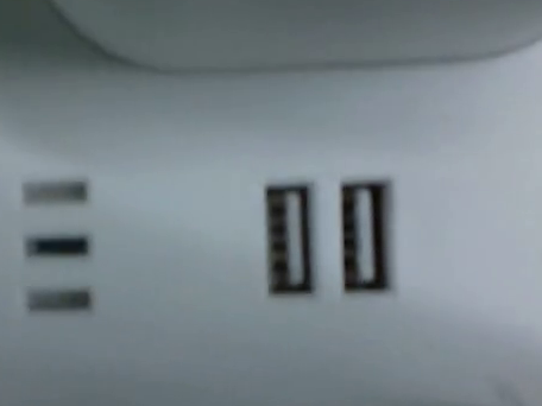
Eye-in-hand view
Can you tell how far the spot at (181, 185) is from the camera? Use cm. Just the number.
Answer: 13.1
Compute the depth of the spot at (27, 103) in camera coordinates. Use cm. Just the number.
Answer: 12.9
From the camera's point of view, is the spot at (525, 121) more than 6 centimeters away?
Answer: yes
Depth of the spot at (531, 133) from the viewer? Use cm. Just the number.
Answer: 13.6
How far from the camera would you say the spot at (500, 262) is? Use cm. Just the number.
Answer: 13.5
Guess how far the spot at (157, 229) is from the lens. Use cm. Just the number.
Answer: 13.1
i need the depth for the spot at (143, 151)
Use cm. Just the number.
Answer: 13.1
